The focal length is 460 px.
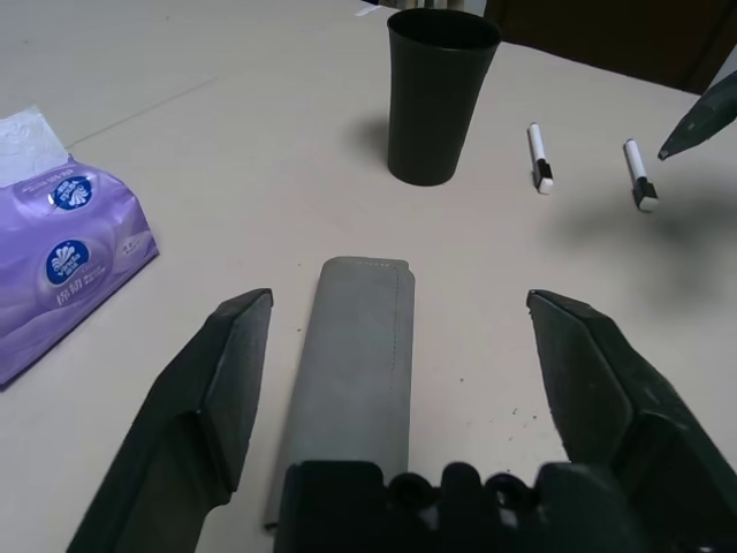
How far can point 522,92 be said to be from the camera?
1.701 ft

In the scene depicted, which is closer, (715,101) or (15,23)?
(715,101)

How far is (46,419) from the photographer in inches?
8.85

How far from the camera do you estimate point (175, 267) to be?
0.300 metres

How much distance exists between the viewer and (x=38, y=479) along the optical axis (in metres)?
0.206

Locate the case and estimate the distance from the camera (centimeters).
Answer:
(351, 386), 21.9 centimeters

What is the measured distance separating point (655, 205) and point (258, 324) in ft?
1.281

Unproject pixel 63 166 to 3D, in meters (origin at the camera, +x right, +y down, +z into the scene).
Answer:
(-0.177, -0.063, 0.260)

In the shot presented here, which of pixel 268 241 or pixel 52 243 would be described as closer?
pixel 52 243

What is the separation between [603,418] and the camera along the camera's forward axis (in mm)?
85

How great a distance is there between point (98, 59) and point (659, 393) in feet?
2.031

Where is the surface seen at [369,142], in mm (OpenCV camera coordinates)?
(0, -125, 424)

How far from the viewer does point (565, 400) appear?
0.100 metres

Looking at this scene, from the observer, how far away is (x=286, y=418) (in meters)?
0.231

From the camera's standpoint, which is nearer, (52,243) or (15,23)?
(52,243)

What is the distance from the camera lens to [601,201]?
0.382m

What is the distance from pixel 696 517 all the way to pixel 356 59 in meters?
0.575

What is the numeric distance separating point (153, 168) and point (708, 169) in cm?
50.6
